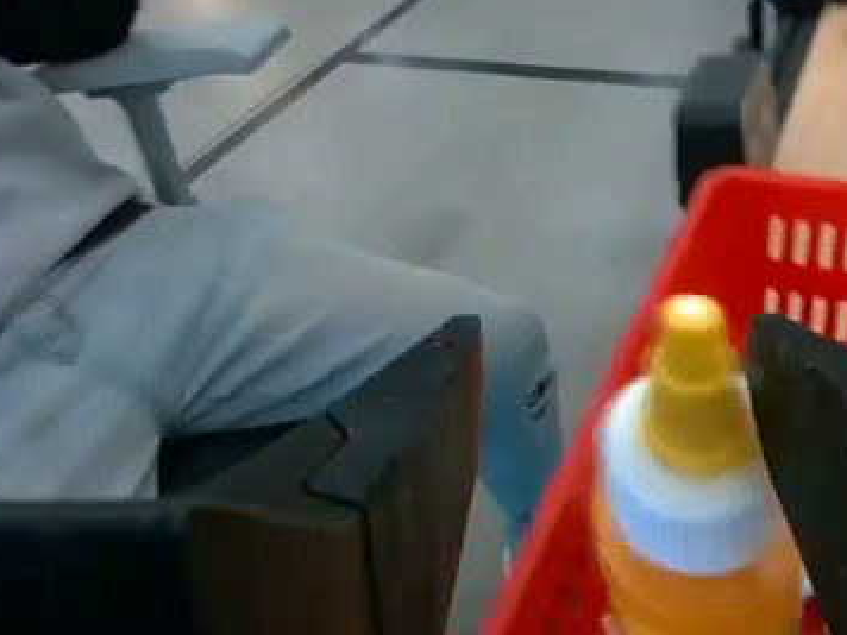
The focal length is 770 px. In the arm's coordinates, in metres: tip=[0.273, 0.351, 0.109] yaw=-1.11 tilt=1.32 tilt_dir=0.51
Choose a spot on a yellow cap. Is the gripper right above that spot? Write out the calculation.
Yellow cap: pixel (691, 460)
Going straight down, the gripper lands at: (623, 389)
Gap right in the picture ≈ 0.008 m
Gap up in the picture ≈ -0.014 m
Picture right, in the arm's axes = (cos(yaw), sin(yaw)) = (cos(-1.11), sin(-1.11)) = (0.445, -0.896)
Picture up, in the arm's axes = (-sin(yaw), cos(yaw)) = (0.896, 0.445)
Move = gap right * picture right + gap up * picture up = 0.008 * (0.445, -0.896) + (-0.014) * (0.896, 0.445) = (-0.009, -0.013) m
Target = tip + move = (0.273, 0.351) + (-0.009, -0.013) = (0.264, 0.338) m
Length of the move = sqrt((-0.009)^2 + (-0.013)^2) = 0.016 m
Lined up (within 0.02 m)? 0.016 < 0.02, so yes
